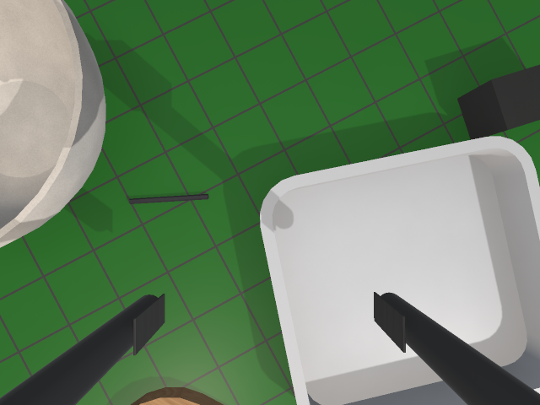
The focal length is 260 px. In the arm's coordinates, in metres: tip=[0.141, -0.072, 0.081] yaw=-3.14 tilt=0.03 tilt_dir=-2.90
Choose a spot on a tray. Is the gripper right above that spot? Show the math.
Tray: at (414, 251)
Spot straight below the gripper: (267, 279)
Offset right in the picture ≈ 0.103 m
Offset up in the picture ≈ 0.019 m
Picture right, in the arm's axes = (cos(yaw), sin(yaw)) = (cos(-3.14), sin(-3.14)) = (-1.000, -0.002)
Picture up, in the arm's axes = (-sin(yaw), cos(yaw)) = (0.002, -1.000)
Move = offset right · picture right + offset up · picture up = 0.103 · (-1.000, -0.002) + 0.019 · (0.002, -1.000) = (-0.103, -0.019) m
Target = tip + move = (0.141, -0.072) + (-0.103, -0.019) = (0.038, -0.091) m
Distance to move = √((-0.103)² + (-0.019)²) = 0.105 m
Lined up (within 0.02 m)? 0.105 ≥ 0.02, so no
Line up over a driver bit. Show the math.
Driver bit: at (168, 198)
Spot straight below the gripper: (267, 279)
Offset right in the picture ≈ -0.067 m
Offset up in the picture ≈ 0.057 m
Picture right, in the arm's axes = (cos(yaw), sin(yaw)) = (cos(-3.14), sin(-3.14)) = (-1.000, -0.002)
Picture up, in the arm's axes = (-sin(yaw), cos(yaw)) = (0.002, -1.000)
Move = offset right · picture right + offset up · picture up = -0.067 · (-1.000, -0.002) + 0.057 · (0.002, -1.000) = (0.067, -0.057) m
Target = tip + move = (0.141, -0.072) + (0.067, -0.057) = (0.208, -0.129) m
Distance to move = √(0.067² + (-0.057)²) = 0.088 m
Lined up to begin with (within 0.02 m)? 0.088 ≥ 0.02, so no
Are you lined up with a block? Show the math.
Block: at (502, 103)
Spot straight below the gripper: (267, 279)
Offset right in the picture ≈ 0.145 m
Offset up in the picture ≈ 0.114 m
Picture right, in the arm's axes = (cos(yaw), sin(yaw)) = (cos(-3.14), sin(-3.14)) = (-1.000, -0.002)
Picture up, in the arm's axes = (-sin(yaw), cos(yaw)) = (0.002, -1.000)
Move = offset right · picture right + offset up · picture up = 0.145 · (-1.000, -0.002) + 0.114 · (0.002, -1.000) = (-0.145, -0.114) m
Target = tip + move = (0.141, -0.072) + (-0.145, -0.114) = (-0.004, -0.186) m
Distance to move = √((-0.145)² + (-0.114)²) = 0.184 m
Lined up (within 0.02 m)? 0.184 ≥ 0.02, so no
